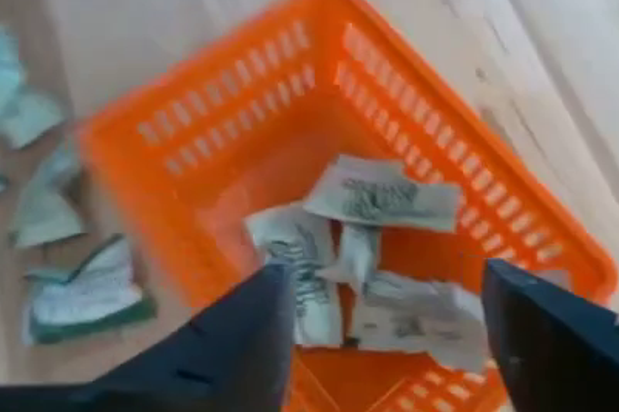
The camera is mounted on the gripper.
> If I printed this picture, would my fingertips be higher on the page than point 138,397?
Yes.
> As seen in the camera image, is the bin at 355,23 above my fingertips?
Yes.
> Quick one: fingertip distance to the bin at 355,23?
123 mm in a straight line.
